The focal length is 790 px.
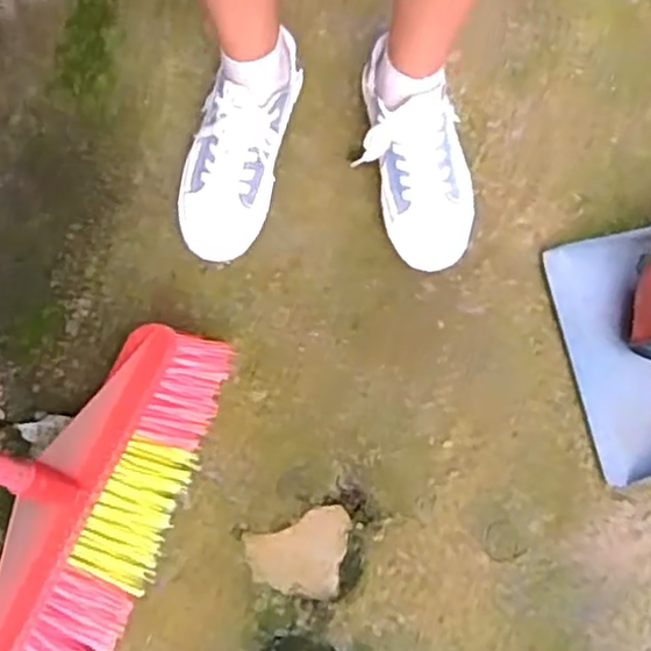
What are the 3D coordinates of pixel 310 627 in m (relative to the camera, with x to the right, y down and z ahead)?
(-0.013, 0.274, 0.734)

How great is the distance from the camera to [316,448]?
0.782 metres

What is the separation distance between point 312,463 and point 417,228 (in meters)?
0.258

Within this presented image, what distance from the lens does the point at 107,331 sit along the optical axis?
2.636 ft

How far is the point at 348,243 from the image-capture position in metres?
0.845

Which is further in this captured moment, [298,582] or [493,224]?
[493,224]

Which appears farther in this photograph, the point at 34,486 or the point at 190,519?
the point at 190,519

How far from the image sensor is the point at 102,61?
0.886 metres

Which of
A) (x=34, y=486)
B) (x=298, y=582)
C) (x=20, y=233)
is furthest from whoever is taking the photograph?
(x=20, y=233)

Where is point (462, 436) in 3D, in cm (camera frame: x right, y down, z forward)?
(13.4, 10.9, 78.3)

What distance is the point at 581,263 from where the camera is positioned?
0.821m

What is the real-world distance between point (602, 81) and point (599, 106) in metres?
0.031

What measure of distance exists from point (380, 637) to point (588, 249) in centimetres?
43.7

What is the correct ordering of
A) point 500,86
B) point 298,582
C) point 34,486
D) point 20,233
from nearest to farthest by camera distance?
point 34,486 → point 298,582 → point 20,233 → point 500,86

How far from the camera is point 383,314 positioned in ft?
2.690

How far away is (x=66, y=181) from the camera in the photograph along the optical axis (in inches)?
33.04

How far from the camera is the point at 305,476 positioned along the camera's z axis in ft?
2.540

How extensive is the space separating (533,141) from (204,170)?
1.201ft

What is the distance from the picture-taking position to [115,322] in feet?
2.649

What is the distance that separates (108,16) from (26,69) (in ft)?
0.370

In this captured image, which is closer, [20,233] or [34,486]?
[34,486]

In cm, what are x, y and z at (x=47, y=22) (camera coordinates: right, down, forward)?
(-32.1, -34.9, 89.5)

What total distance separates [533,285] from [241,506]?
1.218 ft
